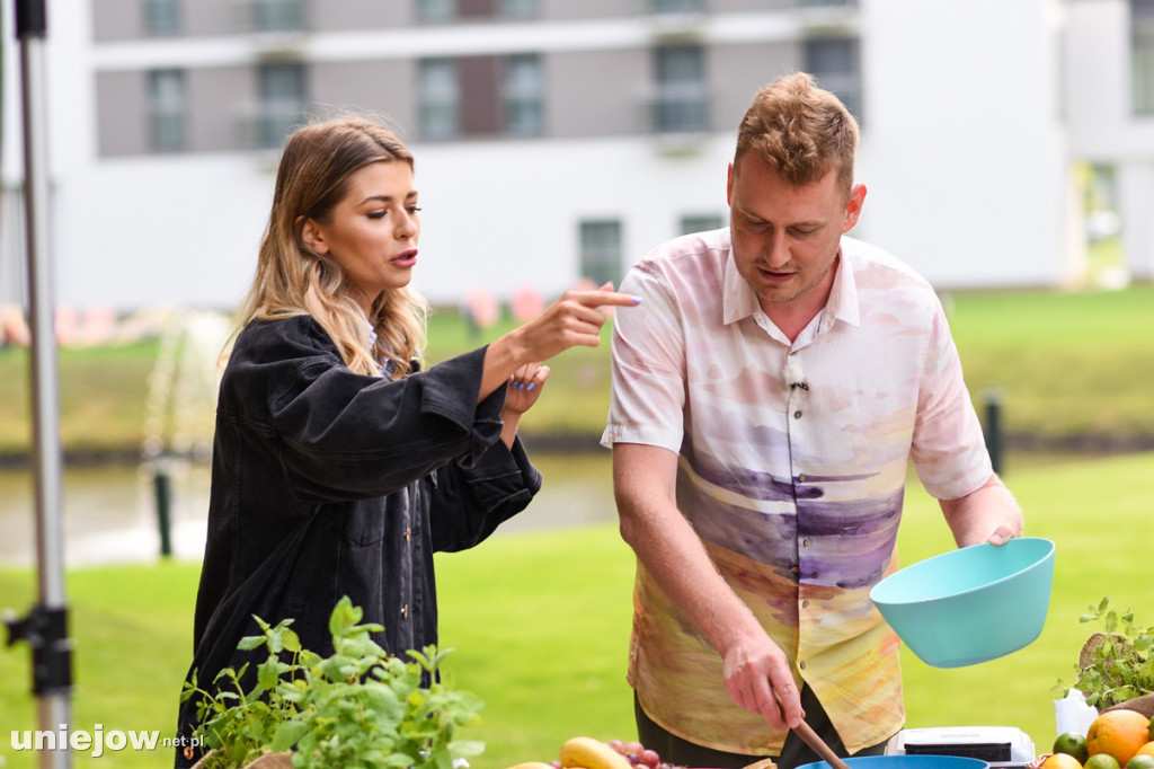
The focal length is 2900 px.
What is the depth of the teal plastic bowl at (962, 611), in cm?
348.8
